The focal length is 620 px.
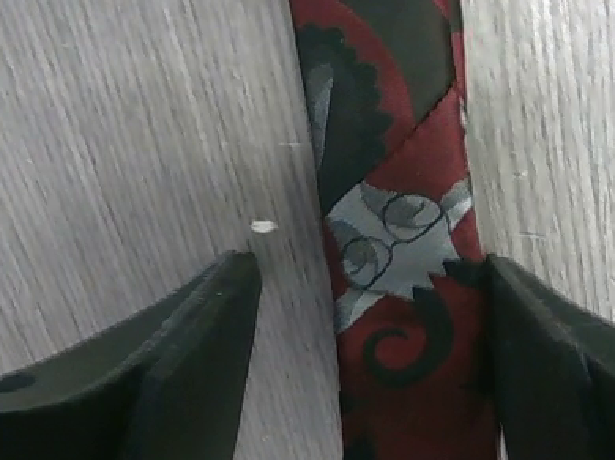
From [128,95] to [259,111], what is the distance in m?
0.030

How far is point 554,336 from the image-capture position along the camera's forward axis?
0.090m

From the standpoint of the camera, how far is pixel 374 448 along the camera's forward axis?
0.138 meters

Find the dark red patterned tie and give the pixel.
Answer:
[382,126]

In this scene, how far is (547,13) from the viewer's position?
129 mm

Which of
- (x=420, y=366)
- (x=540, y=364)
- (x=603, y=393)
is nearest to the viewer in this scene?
(x=603, y=393)

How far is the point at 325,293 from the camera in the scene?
157mm

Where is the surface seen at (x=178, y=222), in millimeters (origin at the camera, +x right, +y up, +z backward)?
(-30, 2, -154)

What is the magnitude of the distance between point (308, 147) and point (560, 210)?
0.205 ft

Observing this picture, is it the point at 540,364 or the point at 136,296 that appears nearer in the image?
the point at 540,364

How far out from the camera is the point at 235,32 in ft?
0.449

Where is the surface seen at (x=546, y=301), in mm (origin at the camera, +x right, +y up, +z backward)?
(42, -13, -105)

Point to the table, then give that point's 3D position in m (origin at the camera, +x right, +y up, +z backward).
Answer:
[68,48], at (-0.053, 0.041, -0.141)

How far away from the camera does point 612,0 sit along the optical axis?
0.126 metres

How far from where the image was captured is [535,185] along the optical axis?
0.142m

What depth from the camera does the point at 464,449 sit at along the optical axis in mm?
133

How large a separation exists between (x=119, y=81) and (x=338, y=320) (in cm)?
7.3

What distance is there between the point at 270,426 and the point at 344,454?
37 millimetres

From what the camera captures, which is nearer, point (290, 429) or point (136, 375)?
point (136, 375)
